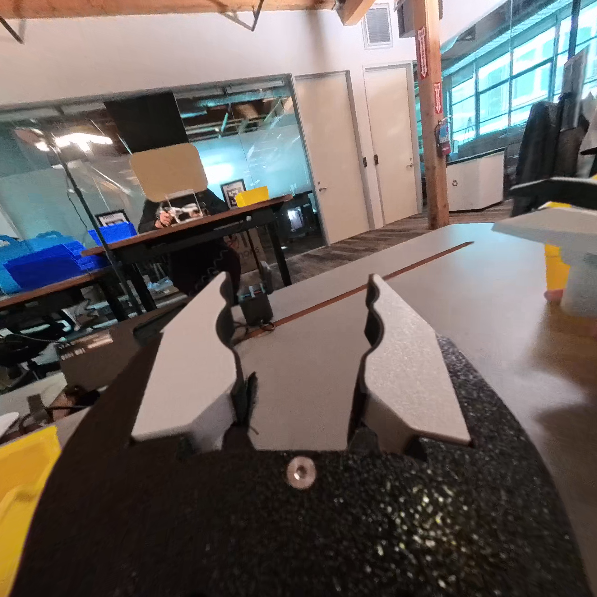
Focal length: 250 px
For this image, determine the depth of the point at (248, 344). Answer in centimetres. Looks like 37.2 cm.
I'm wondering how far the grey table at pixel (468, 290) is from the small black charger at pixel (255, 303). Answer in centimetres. About 31.6 cm, straight-line.
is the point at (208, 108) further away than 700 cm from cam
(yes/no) no
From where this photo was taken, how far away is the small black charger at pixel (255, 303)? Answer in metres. It's roughly 0.413 m from the lens.
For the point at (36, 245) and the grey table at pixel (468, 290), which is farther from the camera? My answer is the point at (36, 245).
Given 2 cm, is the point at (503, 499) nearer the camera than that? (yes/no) no
